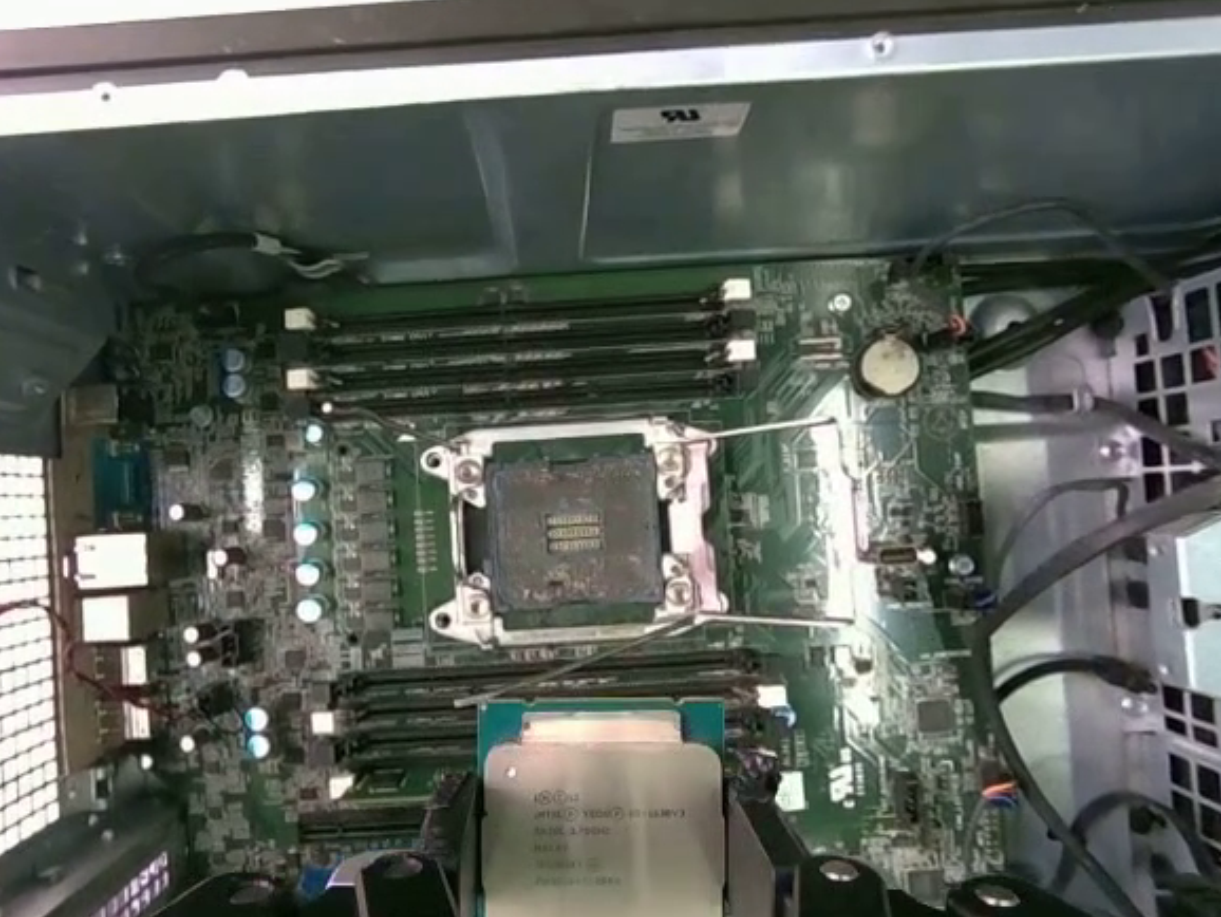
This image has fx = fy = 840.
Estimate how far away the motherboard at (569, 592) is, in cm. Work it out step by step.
Real span ~ 28.8 cm
Edge pixels: (166, 607), (981, 578)
Span in pixels = sqrt((981 - 166)**2 + (607 - 578)**2) = 816 px
Distance from the camera = focal length * real span / span in pixels = 840 * 28.8 / 816 = 29.6 cm
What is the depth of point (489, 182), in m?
0.22
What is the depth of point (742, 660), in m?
0.29
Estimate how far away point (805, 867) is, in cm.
11.1
